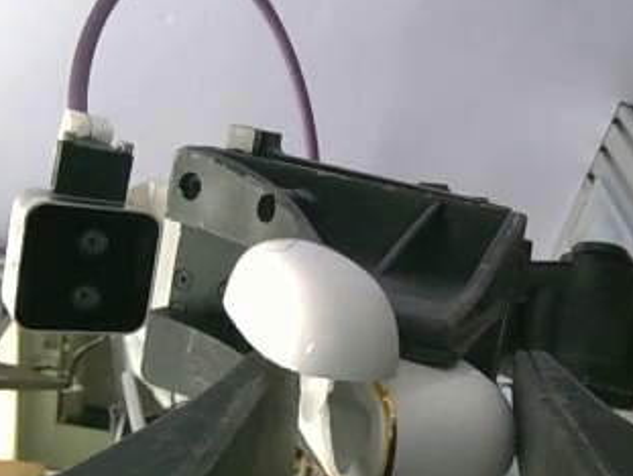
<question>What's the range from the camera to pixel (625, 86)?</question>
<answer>0.691 m</answer>
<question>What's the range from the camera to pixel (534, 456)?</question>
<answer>0.113 m</answer>
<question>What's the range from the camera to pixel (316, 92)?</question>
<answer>0.710 m</answer>
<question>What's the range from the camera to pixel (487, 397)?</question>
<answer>0.130 m</answer>
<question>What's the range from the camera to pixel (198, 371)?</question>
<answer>0.225 m</answer>
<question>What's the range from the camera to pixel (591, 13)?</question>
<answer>0.657 m</answer>
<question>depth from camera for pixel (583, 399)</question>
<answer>0.105 m</answer>
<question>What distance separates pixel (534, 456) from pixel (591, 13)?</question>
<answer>0.621 m</answer>
